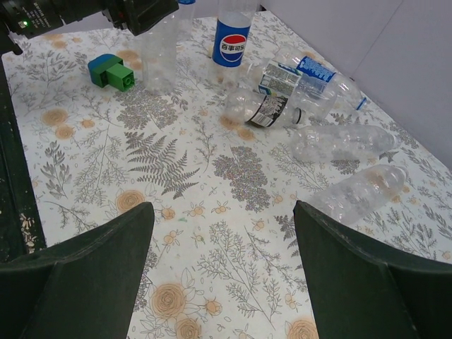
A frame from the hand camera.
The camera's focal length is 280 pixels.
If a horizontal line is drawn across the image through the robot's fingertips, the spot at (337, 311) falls below it.
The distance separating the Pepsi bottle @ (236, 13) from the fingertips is 41 centimetres.
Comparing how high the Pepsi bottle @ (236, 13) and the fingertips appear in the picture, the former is higher.
